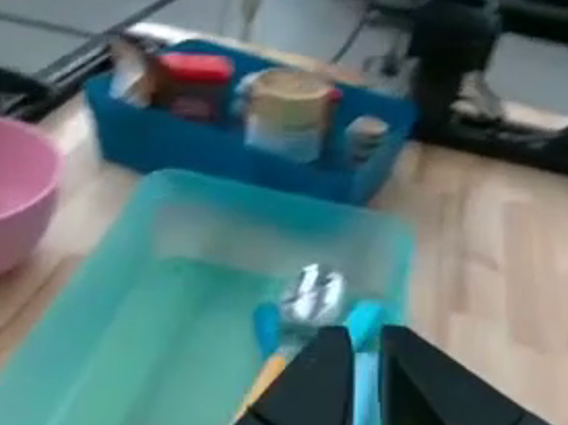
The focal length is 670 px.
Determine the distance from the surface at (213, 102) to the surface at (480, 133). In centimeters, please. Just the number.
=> 29.8
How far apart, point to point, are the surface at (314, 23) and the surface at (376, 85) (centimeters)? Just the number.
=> 253.5
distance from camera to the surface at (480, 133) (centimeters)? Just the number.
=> 72.0
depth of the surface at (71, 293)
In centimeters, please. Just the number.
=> 36.1
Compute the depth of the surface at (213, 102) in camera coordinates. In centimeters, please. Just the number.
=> 60.7
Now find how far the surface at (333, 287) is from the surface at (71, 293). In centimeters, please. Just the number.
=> 17.7
